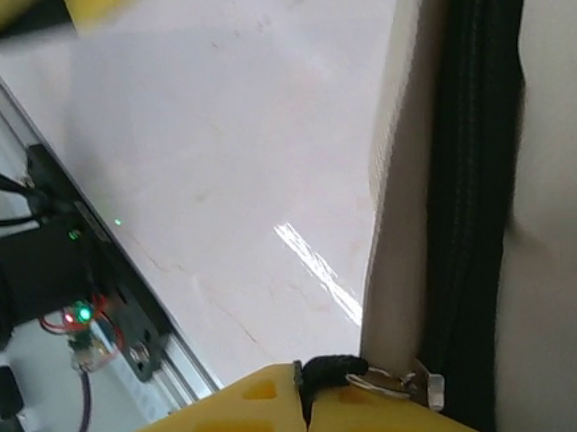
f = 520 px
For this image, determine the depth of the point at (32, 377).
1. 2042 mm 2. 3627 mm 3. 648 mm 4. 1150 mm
3
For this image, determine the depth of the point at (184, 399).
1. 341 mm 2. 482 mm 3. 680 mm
1
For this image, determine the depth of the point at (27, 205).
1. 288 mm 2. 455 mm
2
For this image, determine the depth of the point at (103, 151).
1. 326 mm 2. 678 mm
1
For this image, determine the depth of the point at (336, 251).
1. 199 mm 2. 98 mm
1
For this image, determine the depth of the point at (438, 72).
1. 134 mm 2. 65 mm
1
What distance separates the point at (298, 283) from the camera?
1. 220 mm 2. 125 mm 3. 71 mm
1
